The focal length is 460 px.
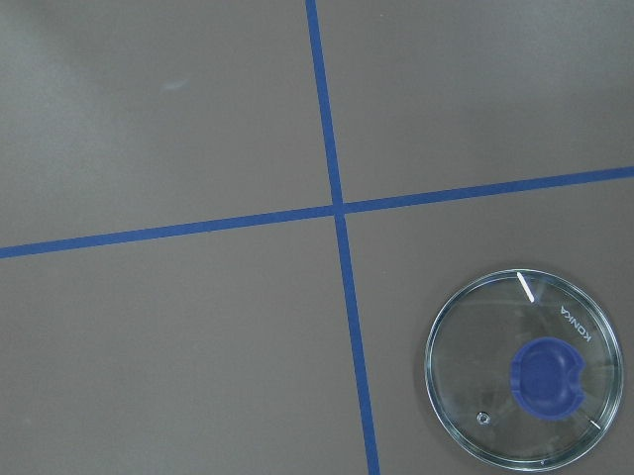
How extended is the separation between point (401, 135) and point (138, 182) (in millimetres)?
259

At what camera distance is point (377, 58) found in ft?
1.486

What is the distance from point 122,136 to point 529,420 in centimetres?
46.5

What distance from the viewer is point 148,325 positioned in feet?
1.414

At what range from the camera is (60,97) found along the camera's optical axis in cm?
45.6

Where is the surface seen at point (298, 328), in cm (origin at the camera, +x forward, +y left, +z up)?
(42.8, 1.7, -8.3)

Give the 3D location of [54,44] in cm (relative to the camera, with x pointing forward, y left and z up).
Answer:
(46.2, 26.5, 19.8)

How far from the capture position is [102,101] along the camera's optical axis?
45.5 centimetres

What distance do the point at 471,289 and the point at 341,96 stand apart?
22.2cm

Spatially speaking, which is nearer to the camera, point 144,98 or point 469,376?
point 469,376

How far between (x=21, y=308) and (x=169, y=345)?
14.8 centimetres

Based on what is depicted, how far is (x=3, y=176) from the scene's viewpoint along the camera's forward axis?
1.473ft

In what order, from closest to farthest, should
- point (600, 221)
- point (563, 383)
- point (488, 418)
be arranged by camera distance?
point (563, 383)
point (488, 418)
point (600, 221)

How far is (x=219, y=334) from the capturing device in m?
0.429

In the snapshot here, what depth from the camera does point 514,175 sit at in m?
0.438

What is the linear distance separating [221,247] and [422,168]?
206 millimetres

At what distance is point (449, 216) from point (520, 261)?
0.256 ft

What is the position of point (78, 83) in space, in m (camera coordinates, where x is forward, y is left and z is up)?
(0.457, 0.238, 0.156)

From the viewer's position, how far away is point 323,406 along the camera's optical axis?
42.0cm

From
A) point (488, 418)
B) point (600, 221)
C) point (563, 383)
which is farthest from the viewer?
point (600, 221)

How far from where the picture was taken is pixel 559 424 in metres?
0.409

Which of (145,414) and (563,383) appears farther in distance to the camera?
(145,414)
